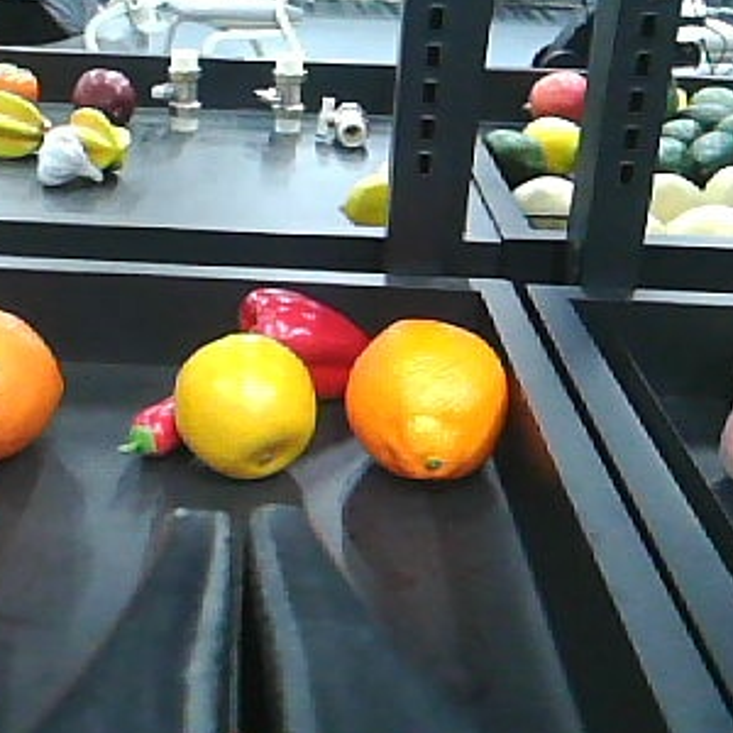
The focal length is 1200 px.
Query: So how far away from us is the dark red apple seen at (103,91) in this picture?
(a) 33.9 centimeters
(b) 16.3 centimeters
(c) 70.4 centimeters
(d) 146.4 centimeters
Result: d
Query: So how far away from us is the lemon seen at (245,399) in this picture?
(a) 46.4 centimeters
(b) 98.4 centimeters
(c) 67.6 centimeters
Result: c
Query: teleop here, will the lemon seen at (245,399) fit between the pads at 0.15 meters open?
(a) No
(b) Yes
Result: b
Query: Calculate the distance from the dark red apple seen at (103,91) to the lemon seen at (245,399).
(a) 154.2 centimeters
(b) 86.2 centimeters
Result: b
